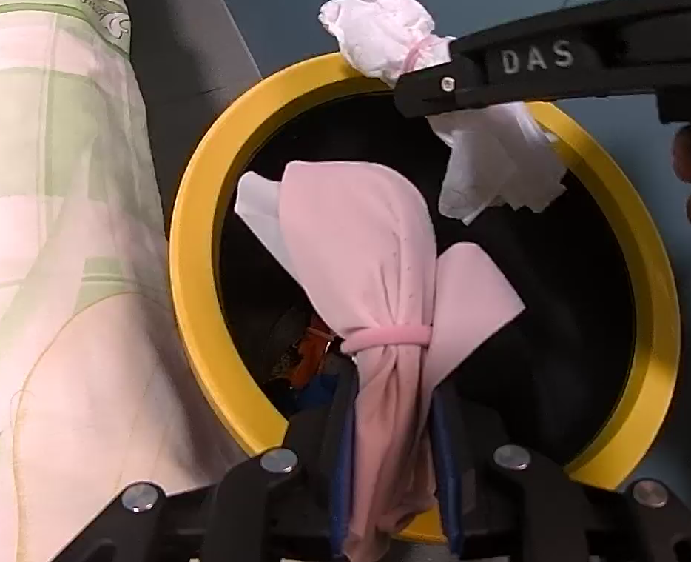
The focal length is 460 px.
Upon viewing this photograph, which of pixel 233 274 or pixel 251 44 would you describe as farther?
pixel 251 44

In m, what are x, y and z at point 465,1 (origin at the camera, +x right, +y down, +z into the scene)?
(0.111, -0.270, 0.370)

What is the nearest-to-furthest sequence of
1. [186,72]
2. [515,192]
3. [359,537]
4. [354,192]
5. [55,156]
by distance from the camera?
[359,537] < [354,192] < [515,192] < [55,156] < [186,72]

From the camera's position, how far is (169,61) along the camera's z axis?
97.0 centimetres

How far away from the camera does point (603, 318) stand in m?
0.26

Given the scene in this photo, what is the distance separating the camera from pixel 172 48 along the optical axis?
3.262ft

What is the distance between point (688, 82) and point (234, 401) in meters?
0.16

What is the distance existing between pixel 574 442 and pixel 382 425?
0.16 m

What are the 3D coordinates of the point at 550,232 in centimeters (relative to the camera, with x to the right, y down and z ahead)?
(14.2, -3.3, 29.4)

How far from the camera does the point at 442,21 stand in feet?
1.35

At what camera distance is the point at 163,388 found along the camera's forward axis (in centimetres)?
20.8

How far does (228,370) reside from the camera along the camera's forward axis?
0.16 metres

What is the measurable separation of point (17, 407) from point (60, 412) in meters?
0.02

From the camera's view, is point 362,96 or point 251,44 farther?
point 251,44

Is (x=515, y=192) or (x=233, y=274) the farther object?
(x=233, y=274)

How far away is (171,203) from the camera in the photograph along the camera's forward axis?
80.2 cm

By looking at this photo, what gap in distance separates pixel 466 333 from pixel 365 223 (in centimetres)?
3.9

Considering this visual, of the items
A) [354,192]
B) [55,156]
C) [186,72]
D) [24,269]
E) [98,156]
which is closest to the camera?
[354,192]

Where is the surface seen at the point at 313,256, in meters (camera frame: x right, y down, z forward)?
(-0.008, -0.006, 0.119)

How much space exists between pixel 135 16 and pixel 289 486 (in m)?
1.38

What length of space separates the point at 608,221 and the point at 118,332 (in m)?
0.29

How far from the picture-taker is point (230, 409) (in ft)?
0.50

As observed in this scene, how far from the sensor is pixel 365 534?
0.314ft
